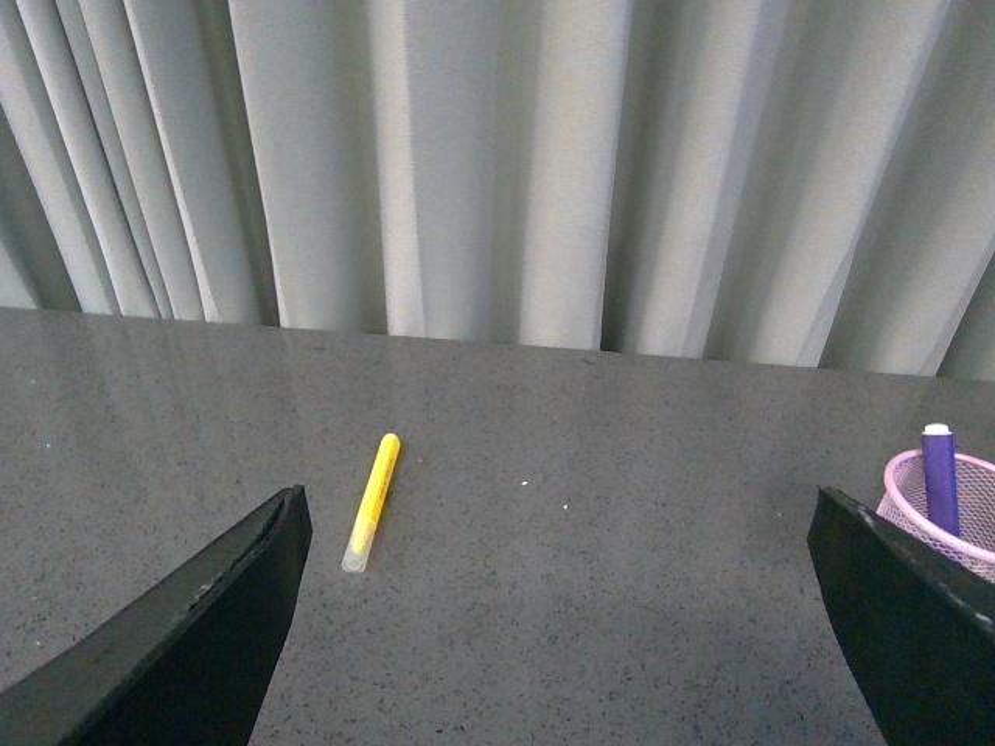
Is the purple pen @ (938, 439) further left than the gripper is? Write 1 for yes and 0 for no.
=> 0
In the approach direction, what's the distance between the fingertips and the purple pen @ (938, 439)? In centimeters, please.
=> Looks like 22.2 cm.
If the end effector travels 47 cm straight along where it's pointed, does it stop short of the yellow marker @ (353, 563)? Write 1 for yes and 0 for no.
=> 0
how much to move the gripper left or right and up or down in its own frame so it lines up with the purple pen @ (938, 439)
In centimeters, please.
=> To center the purple pen @ (938, 439) on the tool axis, the gripper moves 25.4 cm right and 14.3 cm down.
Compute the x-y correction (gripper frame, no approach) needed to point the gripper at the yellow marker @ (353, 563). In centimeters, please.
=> It's 10.2 cm left and 23.5 cm down in the gripper's frame.
